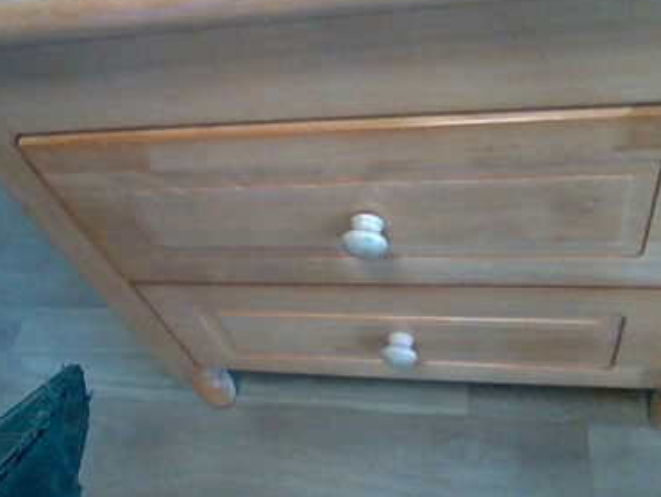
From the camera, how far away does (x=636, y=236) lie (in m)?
0.379

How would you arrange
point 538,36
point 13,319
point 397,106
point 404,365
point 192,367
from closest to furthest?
point 538,36, point 397,106, point 404,365, point 192,367, point 13,319

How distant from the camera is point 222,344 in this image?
573 mm

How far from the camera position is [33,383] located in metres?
0.788

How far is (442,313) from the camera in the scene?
0.479 metres

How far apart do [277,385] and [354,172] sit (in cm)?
39.8

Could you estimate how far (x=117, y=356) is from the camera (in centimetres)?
78.2

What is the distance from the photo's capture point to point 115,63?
32.9 centimetres

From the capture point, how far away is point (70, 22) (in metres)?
0.294

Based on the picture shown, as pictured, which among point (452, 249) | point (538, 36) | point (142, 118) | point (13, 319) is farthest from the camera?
point (13, 319)

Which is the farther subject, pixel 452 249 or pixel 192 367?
pixel 192 367

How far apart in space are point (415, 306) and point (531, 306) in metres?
0.074

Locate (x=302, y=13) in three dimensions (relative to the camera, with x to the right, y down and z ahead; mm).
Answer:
(-11, -92, 275)

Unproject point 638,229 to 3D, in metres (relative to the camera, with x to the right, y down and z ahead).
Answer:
(0.161, -0.010, 0.375)

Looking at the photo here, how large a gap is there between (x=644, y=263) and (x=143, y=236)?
0.296 m

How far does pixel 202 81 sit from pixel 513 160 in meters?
0.153

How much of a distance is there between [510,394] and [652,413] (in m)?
0.119

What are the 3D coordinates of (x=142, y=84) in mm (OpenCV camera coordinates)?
(-91, -79, 339)

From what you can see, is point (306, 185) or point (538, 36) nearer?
point (538, 36)

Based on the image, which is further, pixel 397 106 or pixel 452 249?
pixel 452 249

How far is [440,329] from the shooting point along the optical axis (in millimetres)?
497

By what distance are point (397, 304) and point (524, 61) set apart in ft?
0.716

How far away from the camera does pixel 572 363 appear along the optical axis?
0.517 meters
